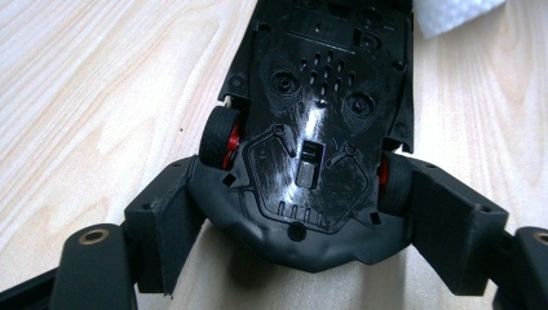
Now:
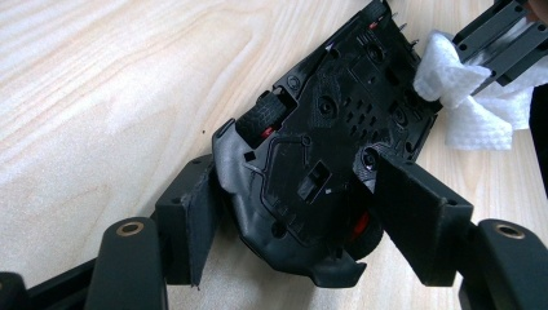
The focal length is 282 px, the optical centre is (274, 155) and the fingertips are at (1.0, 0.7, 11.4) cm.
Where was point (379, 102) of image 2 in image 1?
[338, 43]
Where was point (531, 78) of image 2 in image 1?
out of view
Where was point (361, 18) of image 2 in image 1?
out of view
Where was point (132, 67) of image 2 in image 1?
[113, 93]
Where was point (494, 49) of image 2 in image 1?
out of view
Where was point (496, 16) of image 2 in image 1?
out of view
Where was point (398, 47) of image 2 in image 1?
out of view
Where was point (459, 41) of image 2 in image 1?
out of view
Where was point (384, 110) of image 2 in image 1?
[348, 47]
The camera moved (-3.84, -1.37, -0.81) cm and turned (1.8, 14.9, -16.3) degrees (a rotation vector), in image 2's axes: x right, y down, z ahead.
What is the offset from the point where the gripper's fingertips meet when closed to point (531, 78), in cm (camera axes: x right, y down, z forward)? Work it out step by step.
Same point in image 1: out of view, so can't triangulate
Estimated depth ≈ 13.3 cm
Right of the camera ≈ 12.3 cm
Down from the camera ≈ -3.7 cm
Offset = (right, down, depth) - fingertips = (12.3, -3.7, 13.3) - (1.0, 0.7, 11.4) = (11.3, -4.4, 1.9) cm
If I closed now, would that point be between the fingertips? no
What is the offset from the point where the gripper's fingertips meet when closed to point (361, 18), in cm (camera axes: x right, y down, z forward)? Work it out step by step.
Same point in image 1: out of view, so can't triangulate
Estimated depth ≈ 11.0 cm
Right of the camera = (x - centre x) * depth / focal length = (361 - 274) * 11.0 / 282 = 3.4 cm
Down from the camera = (y - centre y) * depth / focal length = (18 - 155) * 11.0 / 282 = -5.3 cm
Offset = (right, down, depth) - fingertips = (3.4, -5.3, 11.0) - (1.0, 0.7, 11.4) = (2.4, -6.0, -0.4) cm
If I closed now, would that point be between the fingertips? no
